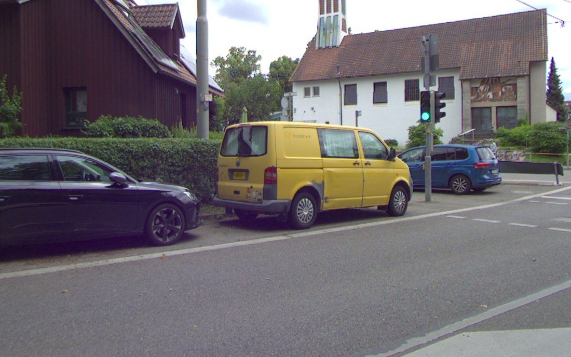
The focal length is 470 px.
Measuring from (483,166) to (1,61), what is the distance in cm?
1583

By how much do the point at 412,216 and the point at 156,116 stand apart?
904cm

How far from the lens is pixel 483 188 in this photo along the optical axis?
16629mm

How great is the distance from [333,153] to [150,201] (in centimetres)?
395

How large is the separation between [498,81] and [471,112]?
346cm

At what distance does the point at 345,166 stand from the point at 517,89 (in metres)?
40.1

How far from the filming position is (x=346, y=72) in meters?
52.2

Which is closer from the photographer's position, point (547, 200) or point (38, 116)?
point (547, 200)

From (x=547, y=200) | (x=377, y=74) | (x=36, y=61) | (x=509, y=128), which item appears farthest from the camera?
(x=377, y=74)

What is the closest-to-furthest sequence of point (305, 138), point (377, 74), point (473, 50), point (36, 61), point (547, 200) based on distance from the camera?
1. point (305, 138)
2. point (547, 200)
3. point (36, 61)
4. point (473, 50)
5. point (377, 74)

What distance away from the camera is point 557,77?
84414 millimetres

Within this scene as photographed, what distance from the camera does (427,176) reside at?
55.8ft

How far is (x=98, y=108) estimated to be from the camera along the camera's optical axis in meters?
15.2

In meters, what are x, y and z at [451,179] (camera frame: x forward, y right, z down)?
(16.59, 5.46, 0.02)

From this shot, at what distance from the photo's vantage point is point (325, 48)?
5761 cm

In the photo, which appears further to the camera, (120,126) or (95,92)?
(95,92)

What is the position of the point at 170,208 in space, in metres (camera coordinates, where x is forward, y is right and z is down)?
(7.28, -1.78, 0.44)

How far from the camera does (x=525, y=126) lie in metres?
40.2

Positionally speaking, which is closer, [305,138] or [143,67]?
[305,138]

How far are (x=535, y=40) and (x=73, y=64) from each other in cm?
4429

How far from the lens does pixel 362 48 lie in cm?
5484

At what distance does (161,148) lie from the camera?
32.3 feet

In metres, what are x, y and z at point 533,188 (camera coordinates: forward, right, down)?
(16.42, 7.92, 0.28)
